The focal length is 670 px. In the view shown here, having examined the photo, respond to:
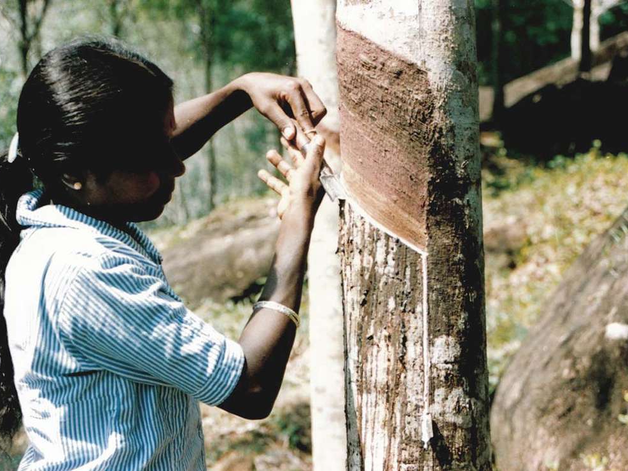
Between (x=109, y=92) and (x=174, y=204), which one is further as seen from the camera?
(x=174, y=204)

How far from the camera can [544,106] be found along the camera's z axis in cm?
1038

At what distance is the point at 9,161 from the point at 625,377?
2.49 meters

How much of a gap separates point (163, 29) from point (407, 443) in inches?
911

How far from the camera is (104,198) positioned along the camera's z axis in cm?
141

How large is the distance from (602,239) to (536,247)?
7.84 ft

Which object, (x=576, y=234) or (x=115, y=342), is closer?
(x=115, y=342)

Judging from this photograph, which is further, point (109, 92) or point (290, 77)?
point (290, 77)

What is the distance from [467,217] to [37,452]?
109 centimetres

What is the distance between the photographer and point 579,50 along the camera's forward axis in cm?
1013

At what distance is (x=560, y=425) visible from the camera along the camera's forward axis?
2.91m

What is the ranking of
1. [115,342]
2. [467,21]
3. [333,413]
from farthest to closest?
1. [333,413]
2. [467,21]
3. [115,342]

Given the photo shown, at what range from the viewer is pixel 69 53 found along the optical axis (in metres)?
1.37

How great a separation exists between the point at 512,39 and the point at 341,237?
14762 millimetres

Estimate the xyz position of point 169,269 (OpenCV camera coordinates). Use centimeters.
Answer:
(-167, 39, 770)

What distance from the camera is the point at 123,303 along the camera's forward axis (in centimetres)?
127

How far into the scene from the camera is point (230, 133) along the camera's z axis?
2650 centimetres

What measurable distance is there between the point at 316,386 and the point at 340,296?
1.42ft

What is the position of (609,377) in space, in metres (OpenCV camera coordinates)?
(1.26, 0.60, 2.87)

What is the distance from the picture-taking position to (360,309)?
1.61 metres

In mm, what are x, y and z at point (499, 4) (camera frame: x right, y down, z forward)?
(3094, -3867, 11241)

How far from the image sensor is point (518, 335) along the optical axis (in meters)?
5.12

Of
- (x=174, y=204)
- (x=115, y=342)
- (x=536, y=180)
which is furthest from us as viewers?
(x=174, y=204)
